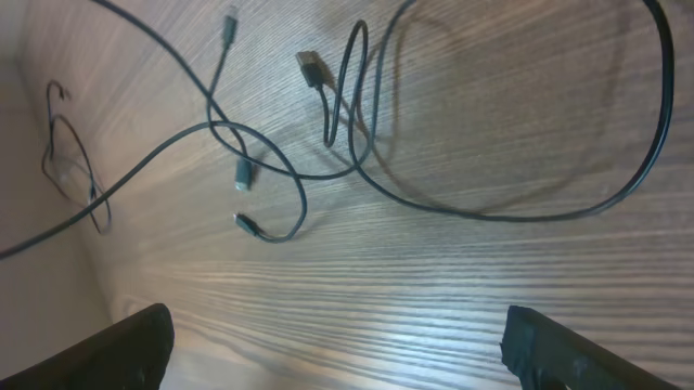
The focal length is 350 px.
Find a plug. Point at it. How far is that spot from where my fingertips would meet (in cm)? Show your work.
Where the fingertips would meet: pixel (342, 323), depth: about 9.5 cm
Plug: pixel (307, 57), depth: about 27.5 cm
Ahead = object depth - fingertip depth = 27.5 - 9.5 = 18.0 cm
Right of the fingertips: about -2.8 cm
Down from the fingertips: about -14.2 cm
Distance = sqrt(ahead^2 + right^2 + down^2) = sqrt(18.0^2 + (-2.8)^2 + (-14.2)^2) = 23.1 cm
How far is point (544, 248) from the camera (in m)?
0.205
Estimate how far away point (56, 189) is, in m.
0.766
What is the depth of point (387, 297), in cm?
28.8
